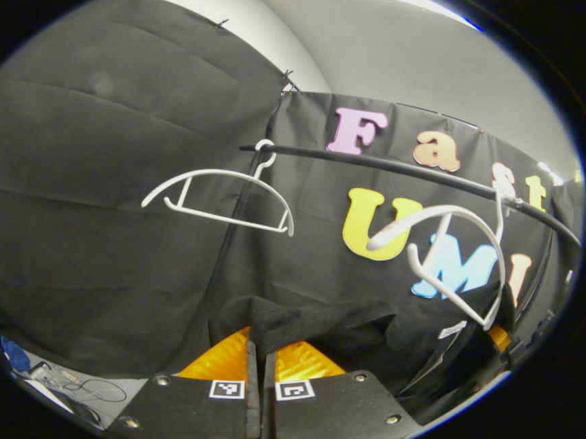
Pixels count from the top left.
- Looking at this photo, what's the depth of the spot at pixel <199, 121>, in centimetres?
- approximately 77.2 centimeters
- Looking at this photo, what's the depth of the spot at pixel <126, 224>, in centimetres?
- approximately 60.9 centimeters
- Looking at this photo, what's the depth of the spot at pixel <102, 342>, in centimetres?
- approximately 52.4 centimeters
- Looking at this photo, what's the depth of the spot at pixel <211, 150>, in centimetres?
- approximately 86.5 centimeters
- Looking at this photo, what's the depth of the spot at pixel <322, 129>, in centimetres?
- approximately 113.3 centimeters
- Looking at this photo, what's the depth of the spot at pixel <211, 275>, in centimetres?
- approximately 98.3 centimeters
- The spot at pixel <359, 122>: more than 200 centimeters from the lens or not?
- no
